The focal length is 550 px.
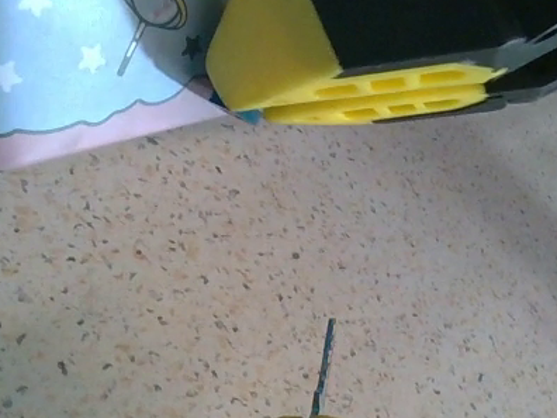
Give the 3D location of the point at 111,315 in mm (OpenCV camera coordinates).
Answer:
(-53, 34, 175)

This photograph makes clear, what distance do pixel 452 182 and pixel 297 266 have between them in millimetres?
148

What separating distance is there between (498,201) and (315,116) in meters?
0.245

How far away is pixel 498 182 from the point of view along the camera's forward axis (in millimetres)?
364

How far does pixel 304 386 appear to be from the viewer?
20.0 cm

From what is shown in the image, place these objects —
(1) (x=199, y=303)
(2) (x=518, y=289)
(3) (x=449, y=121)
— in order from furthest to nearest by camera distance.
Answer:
(3) (x=449, y=121) → (2) (x=518, y=289) → (1) (x=199, y=303)

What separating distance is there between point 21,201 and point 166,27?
0.264ft

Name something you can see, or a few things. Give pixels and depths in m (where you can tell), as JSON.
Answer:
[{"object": "tin", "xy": [6, 38], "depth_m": 0.113}, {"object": "key", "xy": [327, 359]}]

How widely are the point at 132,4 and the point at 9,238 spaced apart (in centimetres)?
8.6

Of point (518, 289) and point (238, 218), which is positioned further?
point (518, 289)

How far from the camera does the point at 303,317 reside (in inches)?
8.51

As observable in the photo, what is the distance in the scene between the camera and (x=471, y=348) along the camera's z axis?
26.3cm

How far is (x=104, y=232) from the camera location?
189 mm

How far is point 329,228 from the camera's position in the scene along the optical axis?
251mm

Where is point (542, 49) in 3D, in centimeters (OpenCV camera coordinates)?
(5.4, -3.3, 11.3)

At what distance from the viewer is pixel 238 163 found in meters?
0.241

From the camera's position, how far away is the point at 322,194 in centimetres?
26.1
